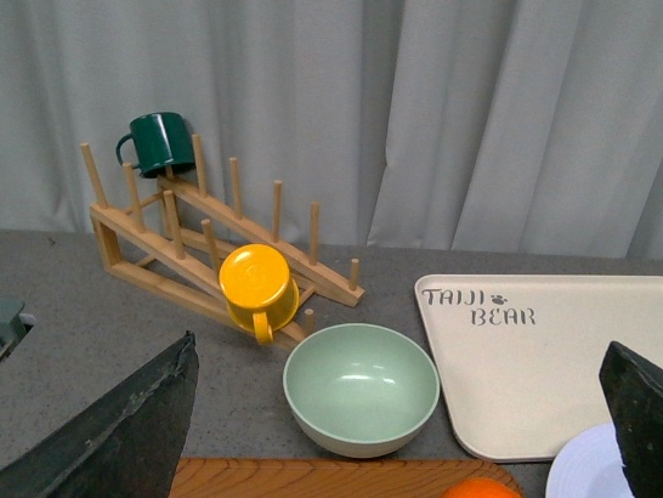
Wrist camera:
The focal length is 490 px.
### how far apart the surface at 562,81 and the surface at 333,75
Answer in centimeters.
28.3 cm

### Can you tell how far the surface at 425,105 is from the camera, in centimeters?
60.1 cm

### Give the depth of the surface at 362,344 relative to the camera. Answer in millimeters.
476 mm

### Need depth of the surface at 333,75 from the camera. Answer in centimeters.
58.8 cm

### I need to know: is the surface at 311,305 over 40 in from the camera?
No

